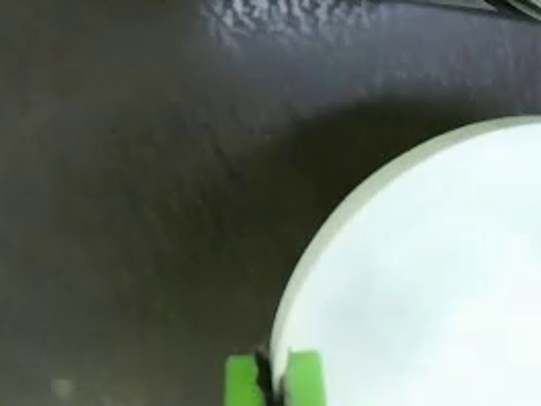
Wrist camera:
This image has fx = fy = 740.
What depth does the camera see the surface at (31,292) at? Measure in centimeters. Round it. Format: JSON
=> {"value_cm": 20}
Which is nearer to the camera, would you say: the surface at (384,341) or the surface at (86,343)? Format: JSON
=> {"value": "surface at (384,341)"}
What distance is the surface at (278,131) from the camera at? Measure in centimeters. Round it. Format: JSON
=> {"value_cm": 19}
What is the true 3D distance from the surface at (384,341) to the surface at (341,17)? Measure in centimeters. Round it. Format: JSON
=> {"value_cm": 8}
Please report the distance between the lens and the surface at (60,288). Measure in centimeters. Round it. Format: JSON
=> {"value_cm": 20}
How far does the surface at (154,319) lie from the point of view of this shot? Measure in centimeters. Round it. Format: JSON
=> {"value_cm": 21}
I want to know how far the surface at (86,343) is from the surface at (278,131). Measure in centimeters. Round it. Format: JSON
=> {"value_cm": 8}
